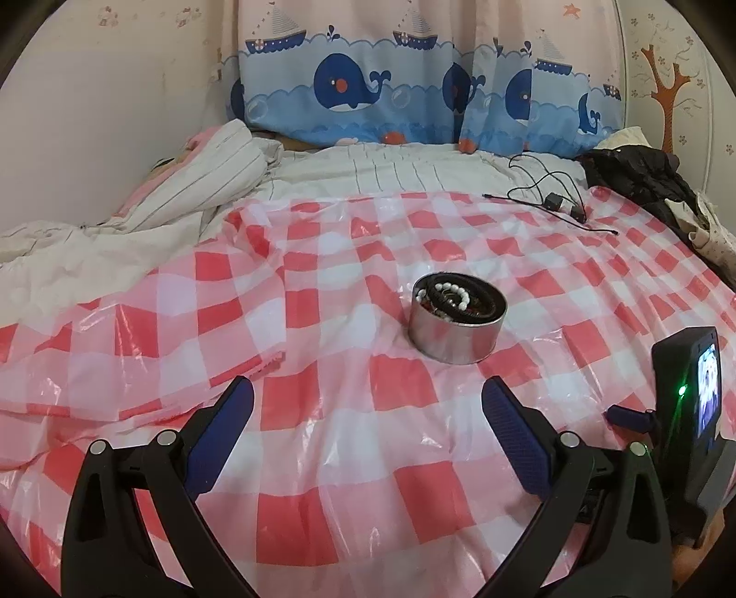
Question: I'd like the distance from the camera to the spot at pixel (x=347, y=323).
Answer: Estimated at 270 millimetres.

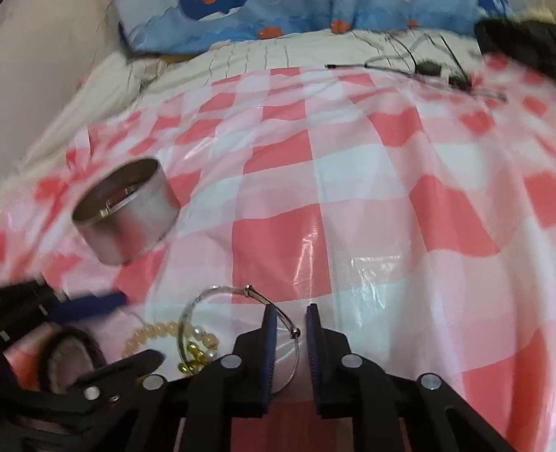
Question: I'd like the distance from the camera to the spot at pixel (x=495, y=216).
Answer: Estimated at 110 millimetres.

